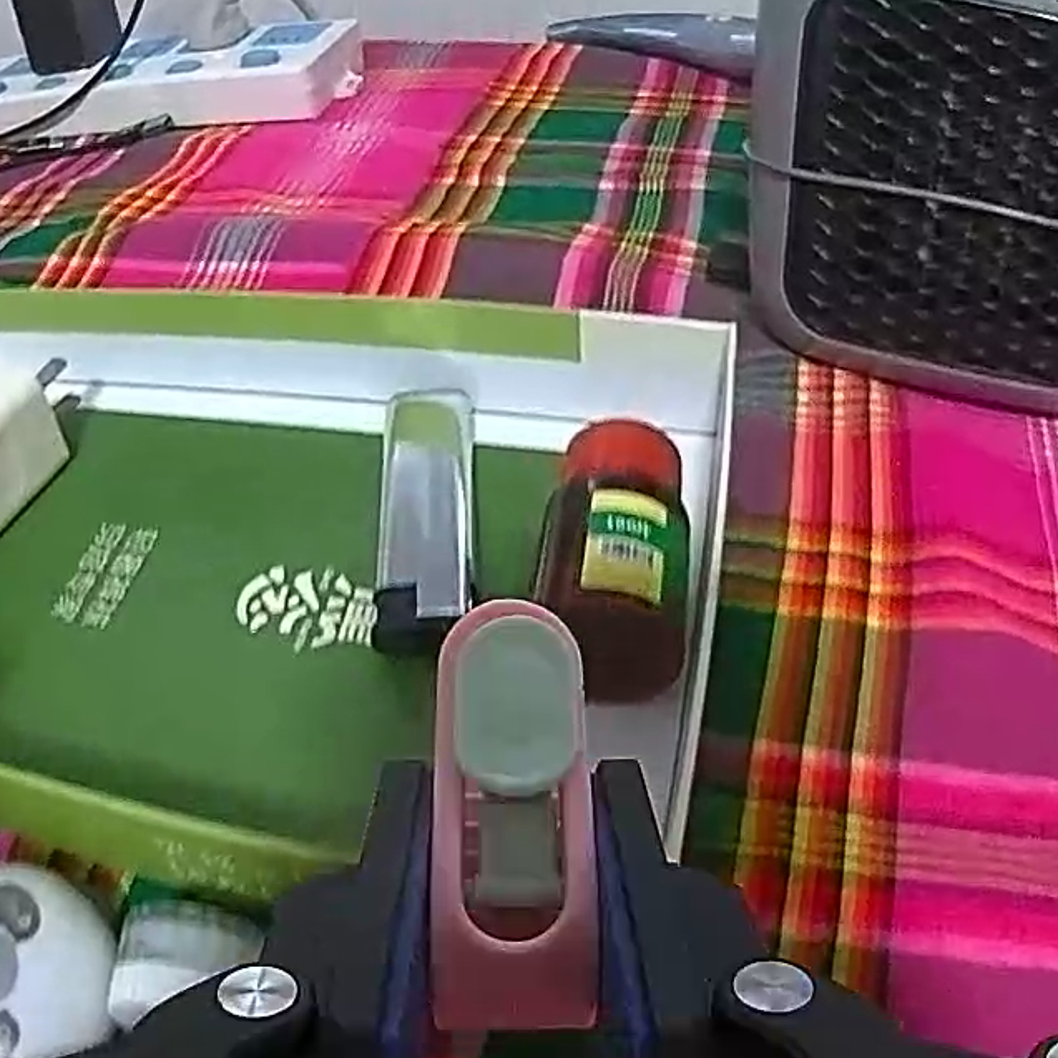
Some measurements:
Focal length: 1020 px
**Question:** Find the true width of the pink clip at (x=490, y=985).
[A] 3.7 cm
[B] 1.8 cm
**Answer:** [B]

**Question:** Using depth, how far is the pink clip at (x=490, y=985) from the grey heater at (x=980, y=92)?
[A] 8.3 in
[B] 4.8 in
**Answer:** [A]

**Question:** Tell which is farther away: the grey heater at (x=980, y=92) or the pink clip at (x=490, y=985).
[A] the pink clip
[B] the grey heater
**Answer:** [B]

